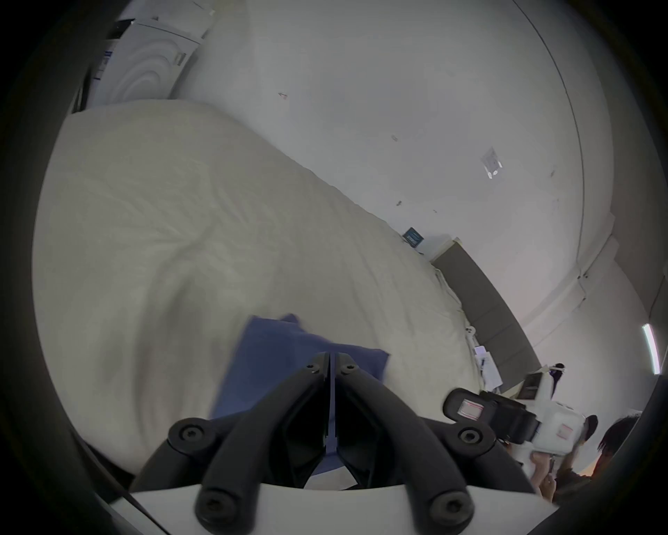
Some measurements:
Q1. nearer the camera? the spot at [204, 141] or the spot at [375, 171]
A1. spot at [204, 141]

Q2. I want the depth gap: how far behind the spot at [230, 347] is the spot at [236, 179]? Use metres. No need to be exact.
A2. 0.21

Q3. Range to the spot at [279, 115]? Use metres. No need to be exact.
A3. 0.82

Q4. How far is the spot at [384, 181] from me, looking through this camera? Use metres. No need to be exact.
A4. 1.14

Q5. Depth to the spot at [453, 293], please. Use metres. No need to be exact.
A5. 1.16

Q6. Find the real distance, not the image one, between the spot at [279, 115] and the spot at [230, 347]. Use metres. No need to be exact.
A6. 1.12

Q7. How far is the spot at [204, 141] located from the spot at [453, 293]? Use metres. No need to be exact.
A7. 1.48

